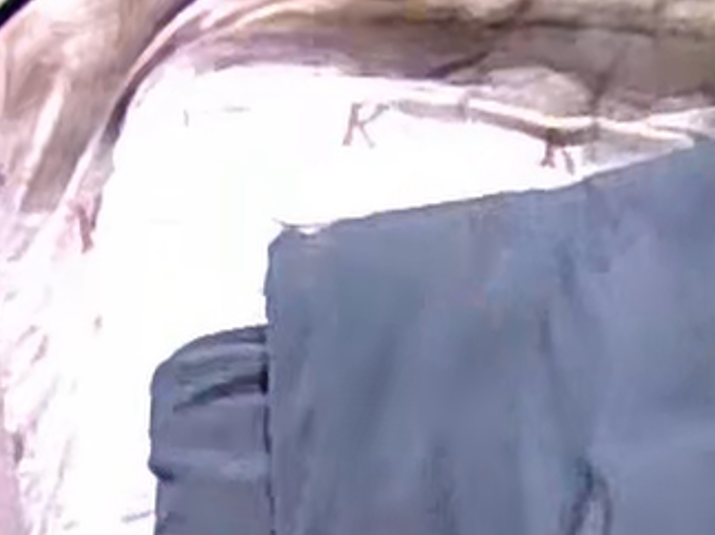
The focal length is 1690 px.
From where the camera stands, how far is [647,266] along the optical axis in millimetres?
797

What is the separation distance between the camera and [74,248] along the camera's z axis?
115.1cm

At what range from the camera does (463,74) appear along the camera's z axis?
106.5 cm

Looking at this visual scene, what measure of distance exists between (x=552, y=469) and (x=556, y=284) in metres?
0.093

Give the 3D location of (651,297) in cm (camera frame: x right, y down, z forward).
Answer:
(13.2, 1.4, 78.5)

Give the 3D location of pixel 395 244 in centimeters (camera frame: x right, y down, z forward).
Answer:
(1.8, -1.1, 84.0)

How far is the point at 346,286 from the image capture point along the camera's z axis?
804mm

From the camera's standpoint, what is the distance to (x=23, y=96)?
1.225 meters

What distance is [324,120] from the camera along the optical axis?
1.063 meters

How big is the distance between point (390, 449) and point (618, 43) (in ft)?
1.300

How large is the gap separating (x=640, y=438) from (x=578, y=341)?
0.057 metres

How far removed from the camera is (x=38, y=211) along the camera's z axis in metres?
1.187

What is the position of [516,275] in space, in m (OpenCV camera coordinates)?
(0.073, 0.004, 0.796)

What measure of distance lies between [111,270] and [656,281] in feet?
1.496

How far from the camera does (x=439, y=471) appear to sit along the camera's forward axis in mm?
741

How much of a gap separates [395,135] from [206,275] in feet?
0.509

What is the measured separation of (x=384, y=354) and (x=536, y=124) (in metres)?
0.317

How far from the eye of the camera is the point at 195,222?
1101 millimetres
